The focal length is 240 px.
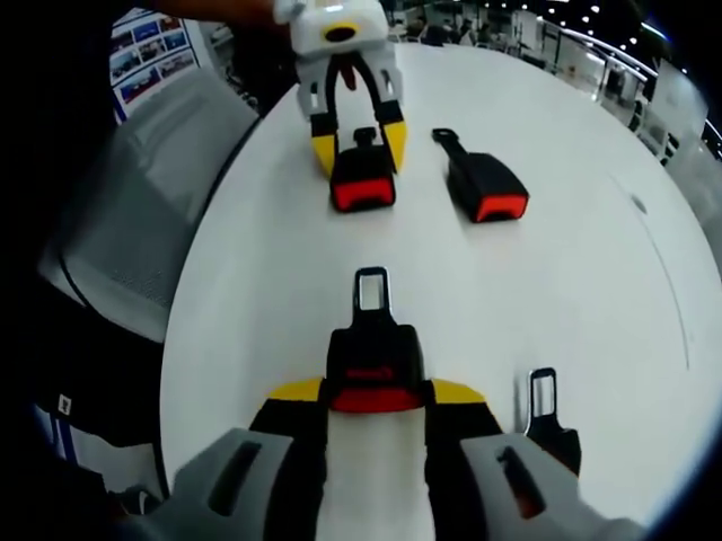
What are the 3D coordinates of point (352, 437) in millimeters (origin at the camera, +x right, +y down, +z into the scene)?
(-10, 90, 111)

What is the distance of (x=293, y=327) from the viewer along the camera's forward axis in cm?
14.8

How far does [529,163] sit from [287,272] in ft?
0.90

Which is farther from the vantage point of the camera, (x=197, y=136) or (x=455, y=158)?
(x=197, y=136)

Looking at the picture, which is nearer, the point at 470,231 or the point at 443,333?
the point at 443,333

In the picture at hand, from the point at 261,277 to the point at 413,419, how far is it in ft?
0.48

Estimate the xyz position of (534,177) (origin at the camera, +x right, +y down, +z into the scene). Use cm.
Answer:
(17.2, -10.4, 19.0)

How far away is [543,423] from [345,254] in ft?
0.56

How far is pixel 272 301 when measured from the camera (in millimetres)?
159

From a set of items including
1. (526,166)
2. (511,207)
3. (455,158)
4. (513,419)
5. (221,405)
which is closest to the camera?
(513,419)

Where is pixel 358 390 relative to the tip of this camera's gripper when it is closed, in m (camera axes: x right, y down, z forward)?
(-0.010, -0.009, -0.024)

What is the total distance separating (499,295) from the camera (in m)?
0.14

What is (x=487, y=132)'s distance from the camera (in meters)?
0.24

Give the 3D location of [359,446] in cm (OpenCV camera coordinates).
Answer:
(-0.6, 9.5, 10.8)

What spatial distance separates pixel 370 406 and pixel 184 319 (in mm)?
179

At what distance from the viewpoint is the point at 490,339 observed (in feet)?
0.42

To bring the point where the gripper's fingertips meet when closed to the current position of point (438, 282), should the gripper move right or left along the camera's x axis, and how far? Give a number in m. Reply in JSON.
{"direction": "right", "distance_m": 0.040}

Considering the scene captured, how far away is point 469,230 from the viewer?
0.17 meters

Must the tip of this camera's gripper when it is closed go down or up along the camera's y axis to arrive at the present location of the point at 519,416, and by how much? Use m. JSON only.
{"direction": "down", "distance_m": 0.020}

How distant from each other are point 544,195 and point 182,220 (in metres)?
0.41

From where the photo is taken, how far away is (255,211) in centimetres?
21.2

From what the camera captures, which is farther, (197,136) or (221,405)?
(197,136)

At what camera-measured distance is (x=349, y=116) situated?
0.29 m

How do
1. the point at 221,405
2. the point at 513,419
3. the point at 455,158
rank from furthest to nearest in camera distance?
the point at 455,158, the point at 221,405, the point at 513,419

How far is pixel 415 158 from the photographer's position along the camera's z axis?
21.8 cm

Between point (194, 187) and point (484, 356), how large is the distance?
1.234ft

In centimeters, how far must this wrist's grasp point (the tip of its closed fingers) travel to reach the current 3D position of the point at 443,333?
4.9
